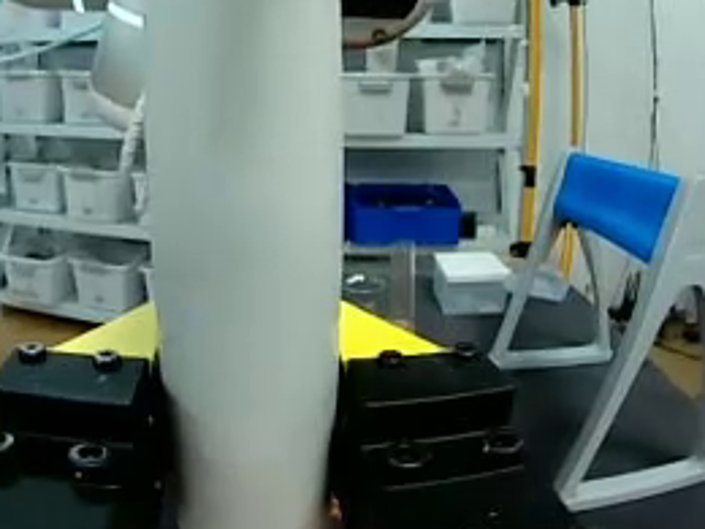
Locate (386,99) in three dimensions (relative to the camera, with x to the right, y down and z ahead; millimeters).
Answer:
(129, -595, 2023)

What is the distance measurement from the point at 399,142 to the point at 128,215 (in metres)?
1.200

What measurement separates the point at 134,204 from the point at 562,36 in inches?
84.00

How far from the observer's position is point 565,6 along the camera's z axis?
7.947 ft

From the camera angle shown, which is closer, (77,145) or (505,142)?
(505,142)

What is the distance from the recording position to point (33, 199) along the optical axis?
2.336 m

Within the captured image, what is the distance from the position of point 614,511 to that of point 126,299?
7.601 ft

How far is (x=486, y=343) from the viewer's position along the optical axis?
0.781 meters

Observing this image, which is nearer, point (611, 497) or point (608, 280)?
point (611, 497)

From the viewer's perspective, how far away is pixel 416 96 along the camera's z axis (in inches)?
83.77

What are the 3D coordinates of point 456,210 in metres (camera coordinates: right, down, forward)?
(0.394, -0.192, 2.143)

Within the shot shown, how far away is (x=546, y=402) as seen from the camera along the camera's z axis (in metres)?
0.612

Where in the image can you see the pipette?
(242, 136)

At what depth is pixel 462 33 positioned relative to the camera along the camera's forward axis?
79.50 inches

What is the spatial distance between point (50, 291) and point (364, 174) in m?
1.567

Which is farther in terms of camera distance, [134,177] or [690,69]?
[690,69]

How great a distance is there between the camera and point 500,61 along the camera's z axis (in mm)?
2433

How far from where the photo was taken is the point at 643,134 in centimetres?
260.3
